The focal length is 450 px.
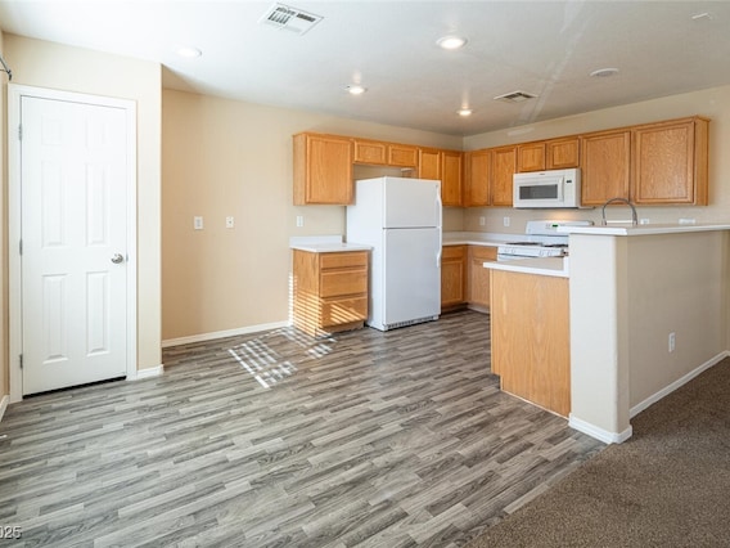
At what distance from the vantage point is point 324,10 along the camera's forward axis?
2.58 m

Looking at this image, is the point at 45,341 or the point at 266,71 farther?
the point at 266,71

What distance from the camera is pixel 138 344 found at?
133 inches

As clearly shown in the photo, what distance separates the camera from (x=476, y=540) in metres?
1.66

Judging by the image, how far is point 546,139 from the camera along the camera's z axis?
5.22m

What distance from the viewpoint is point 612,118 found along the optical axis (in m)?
4.74

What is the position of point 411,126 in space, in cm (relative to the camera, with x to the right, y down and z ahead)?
(60, -190, 577)

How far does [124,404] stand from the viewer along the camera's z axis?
9.50ft

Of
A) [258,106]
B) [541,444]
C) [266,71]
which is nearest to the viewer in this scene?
[541,444]

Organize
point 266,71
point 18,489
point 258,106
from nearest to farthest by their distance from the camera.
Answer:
point 18,489 → point 266,71 → point 258,106

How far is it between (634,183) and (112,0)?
452 centimetres

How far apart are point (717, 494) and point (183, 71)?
431cm

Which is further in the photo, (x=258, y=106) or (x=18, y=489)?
(x=258, y=106)

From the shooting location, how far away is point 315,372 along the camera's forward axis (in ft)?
11.5

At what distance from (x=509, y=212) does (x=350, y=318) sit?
9.01 ft

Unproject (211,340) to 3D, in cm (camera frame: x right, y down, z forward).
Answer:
(-154, 66, 445)

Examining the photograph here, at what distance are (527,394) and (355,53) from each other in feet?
8.71

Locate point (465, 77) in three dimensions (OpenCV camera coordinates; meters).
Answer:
(0.85, -1.66, 3.79)

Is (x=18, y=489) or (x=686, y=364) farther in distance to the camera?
(x=686, y=364)

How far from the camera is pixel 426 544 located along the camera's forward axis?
1646 mm

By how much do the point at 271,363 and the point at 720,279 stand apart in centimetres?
379

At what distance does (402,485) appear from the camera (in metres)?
2.01

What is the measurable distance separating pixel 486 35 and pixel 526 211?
3.18 meters
